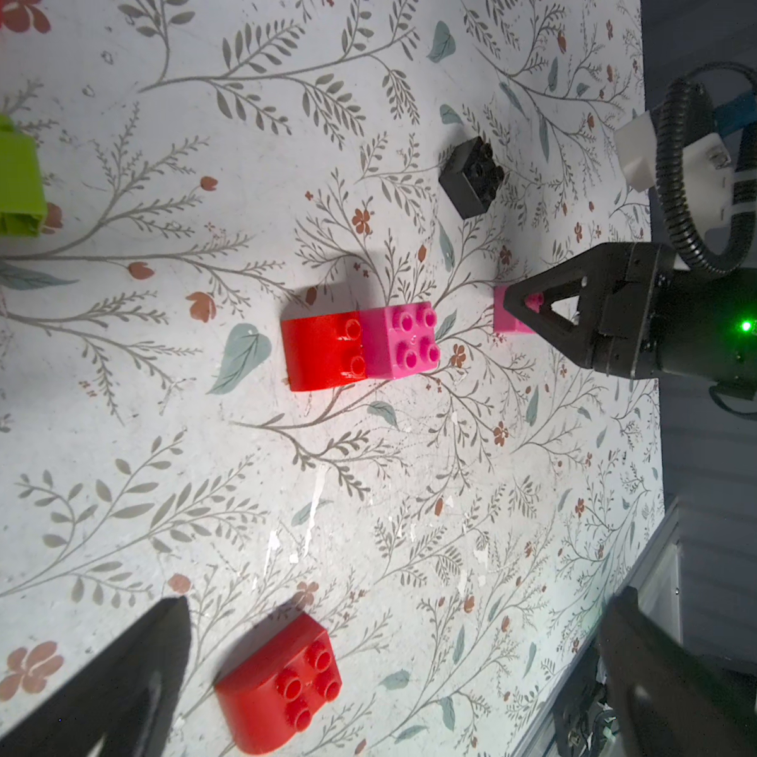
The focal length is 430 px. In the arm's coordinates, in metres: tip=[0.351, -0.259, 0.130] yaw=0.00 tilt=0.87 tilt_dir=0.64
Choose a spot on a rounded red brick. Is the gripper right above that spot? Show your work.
Rounded red brick: at (284, 683)
Spot straight below the gripper: (203, 508)
Offset right in the picture ≈ 0.026 m
Offset up in the picture ≈ -0.070 m
Picture right, in the arm's axes = (cos(yaw), sin(yaw)) = (cos(0.00), sin(0.00)) = (1.000, 0.000)
Picture up, in the arm's axes = (-sin(yaw), cos(yaw)) = (0.000, 1.000)
Move = offset right × picture right + offset up × picture up = 0.026 × (1.000, 0.000) + (-0.070) × (0.000, 1.000) = (0.026, -0.070) m
Target = tip + move = (0.351, -0.259) + (0.026, -0.070) = (0.377, -0.329) m
Distance to move = √(0.026² + (-0.070)²) = 0.075 m
Lined up (within 0.02 m)? 0.075 ≥ 0.02, so no
